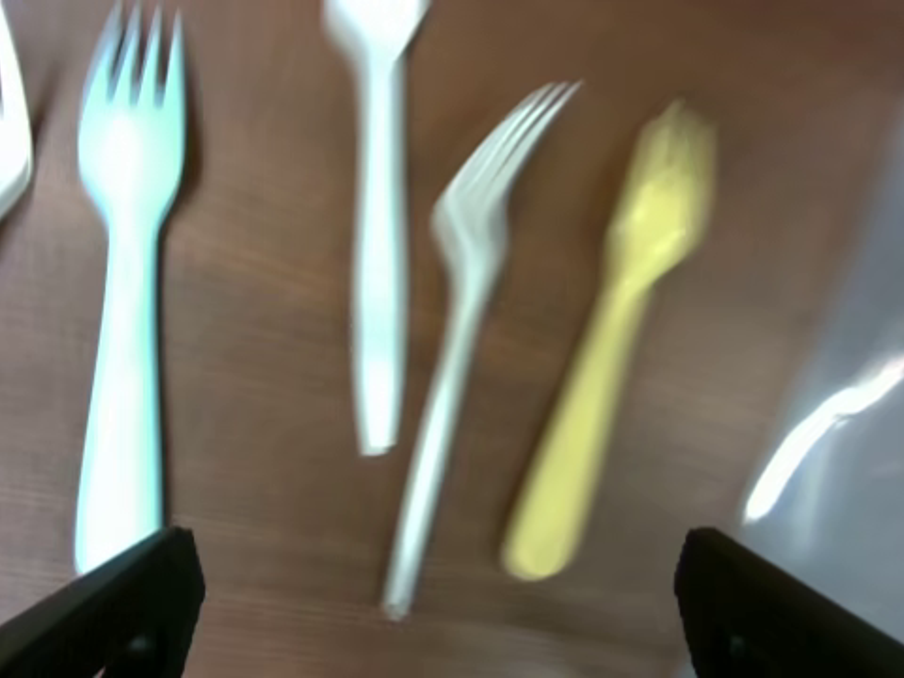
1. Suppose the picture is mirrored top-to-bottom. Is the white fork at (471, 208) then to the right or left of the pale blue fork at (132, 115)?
Right
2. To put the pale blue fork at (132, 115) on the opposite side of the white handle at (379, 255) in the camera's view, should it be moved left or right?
Right
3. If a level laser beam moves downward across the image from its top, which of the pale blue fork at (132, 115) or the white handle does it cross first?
The pale blue fork
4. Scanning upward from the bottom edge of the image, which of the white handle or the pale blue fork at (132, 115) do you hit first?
The white handle
